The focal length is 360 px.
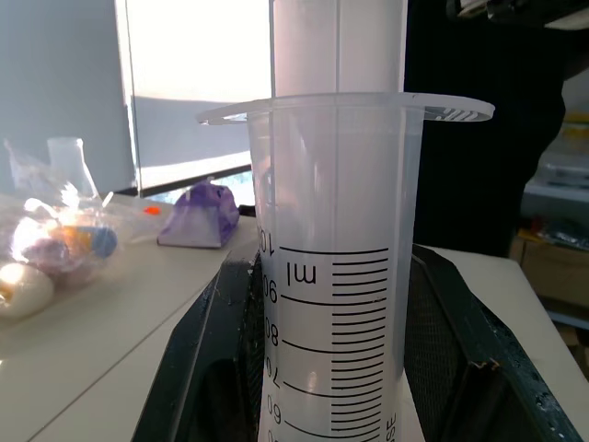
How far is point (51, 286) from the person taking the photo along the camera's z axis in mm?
369

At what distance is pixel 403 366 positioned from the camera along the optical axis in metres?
0.088

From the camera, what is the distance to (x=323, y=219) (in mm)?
72

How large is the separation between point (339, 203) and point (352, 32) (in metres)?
0.032

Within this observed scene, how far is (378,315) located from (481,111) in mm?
48

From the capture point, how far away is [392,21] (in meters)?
0.070

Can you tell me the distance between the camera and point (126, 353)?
324 millimetres

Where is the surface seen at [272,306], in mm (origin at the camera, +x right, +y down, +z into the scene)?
(-5, 18, 82)

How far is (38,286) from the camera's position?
353mm

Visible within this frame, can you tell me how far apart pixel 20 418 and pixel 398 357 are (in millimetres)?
299

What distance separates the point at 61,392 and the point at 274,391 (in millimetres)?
275

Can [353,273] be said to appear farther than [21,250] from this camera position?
No

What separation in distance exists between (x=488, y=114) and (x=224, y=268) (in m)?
0.066

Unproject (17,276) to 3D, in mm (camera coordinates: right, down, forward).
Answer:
(-263, 48, 343)

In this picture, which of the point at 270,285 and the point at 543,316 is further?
the point at 543,316

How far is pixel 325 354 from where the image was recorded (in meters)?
0.077

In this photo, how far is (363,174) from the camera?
0.229 feet

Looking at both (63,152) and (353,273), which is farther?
(63,152)

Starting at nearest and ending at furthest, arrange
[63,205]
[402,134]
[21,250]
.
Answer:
[402,134]
[21,250]
[63,205]

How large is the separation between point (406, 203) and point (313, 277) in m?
0.025

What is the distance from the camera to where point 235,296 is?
0.071 meters

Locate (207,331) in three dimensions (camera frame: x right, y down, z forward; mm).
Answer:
(-15, 18, 64)

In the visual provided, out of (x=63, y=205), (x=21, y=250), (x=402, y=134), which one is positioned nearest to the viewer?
(x=402, y=134)
